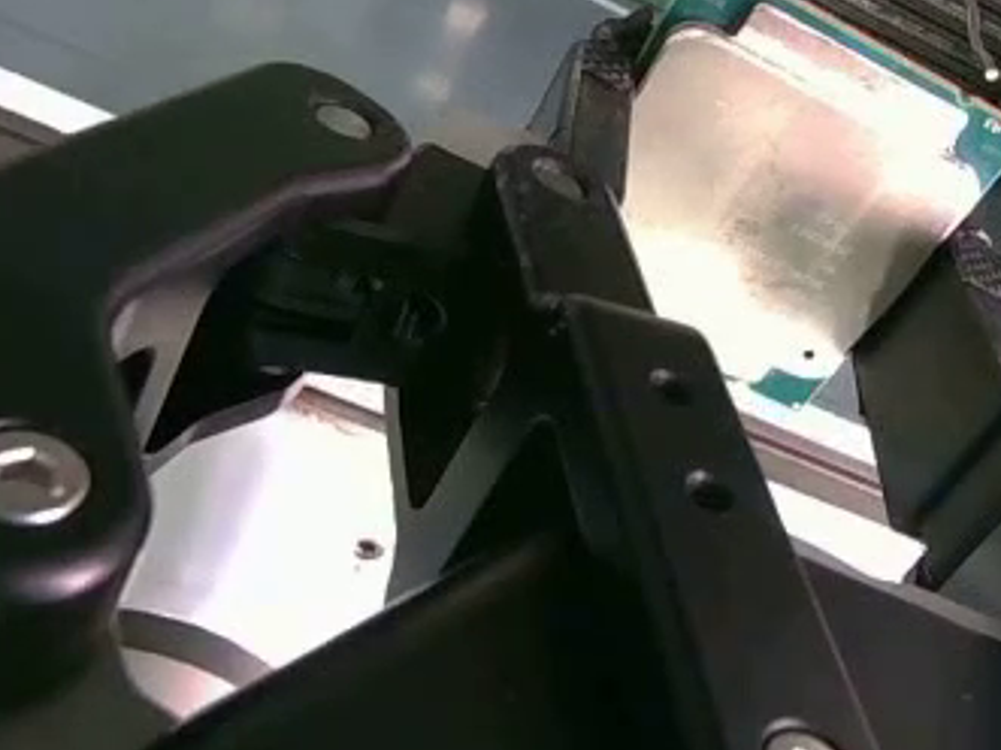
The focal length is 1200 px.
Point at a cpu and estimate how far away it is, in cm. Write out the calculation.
Location: (790, 210)
Edges: (632, 106), (912, 274)
Size in pixels = sqrt((912 - 632)^2 + (274 - 106)^2) = 327 px
Actual size: about 4.3 cm
Distance from the camera = focal length * actual size / size in pixels = 1200 * 4.3 / 327 = 15.8 cm
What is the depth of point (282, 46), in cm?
23.4
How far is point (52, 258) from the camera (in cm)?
7.9
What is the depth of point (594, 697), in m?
0.073
